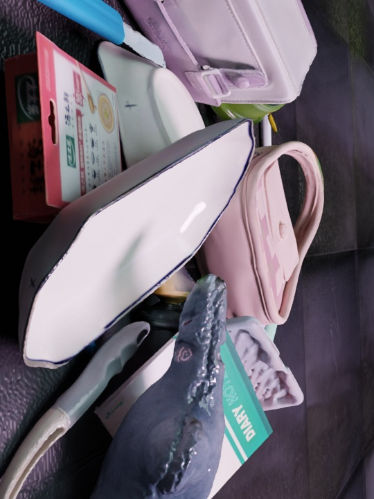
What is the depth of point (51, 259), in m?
0.488
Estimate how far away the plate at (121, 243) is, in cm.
48.3
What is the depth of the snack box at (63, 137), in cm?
45.8
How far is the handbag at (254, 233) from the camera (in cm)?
77.0
